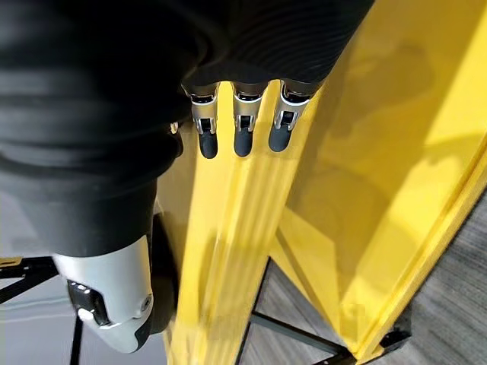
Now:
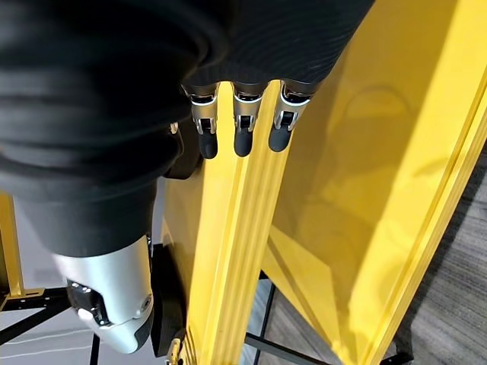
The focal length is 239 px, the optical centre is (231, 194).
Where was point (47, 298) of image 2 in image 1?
[26, 268]
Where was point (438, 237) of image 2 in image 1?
[463, 214]
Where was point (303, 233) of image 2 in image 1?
[306, 206]
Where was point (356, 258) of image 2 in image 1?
[365, 233]
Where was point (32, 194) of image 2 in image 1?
on the gripper
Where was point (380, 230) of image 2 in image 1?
[397, 204]
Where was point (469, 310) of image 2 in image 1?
[479, 290]
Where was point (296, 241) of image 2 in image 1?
[297, 214]
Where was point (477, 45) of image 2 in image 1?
out of view
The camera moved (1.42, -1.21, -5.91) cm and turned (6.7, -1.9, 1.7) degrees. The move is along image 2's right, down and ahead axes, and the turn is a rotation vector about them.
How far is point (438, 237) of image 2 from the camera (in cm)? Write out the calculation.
In image 1: (463, 214)
Lens distortion: small
Without the rotation = (463, 214) rotated by (-6.7, 1.9, -1.7) degrees = (484, 236)
Shift in x = 484 − 438 = 46 px
Pixels from centre = 484 − 231 = 253 px
Depth = (focal length × move right − pixels from centre × move ahead) ÷ shift = (239 × 1.42 − 253 × (-5.91)) ÷ 46 = (339.38 − (-1495.23)) ÷ 46 = 1834.61 ÷ 46 = 39.9 cm
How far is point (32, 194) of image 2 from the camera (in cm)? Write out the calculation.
In image 1: it moves with the camera, so can't triangulate
Depth by eye ≈ 5.3 cm
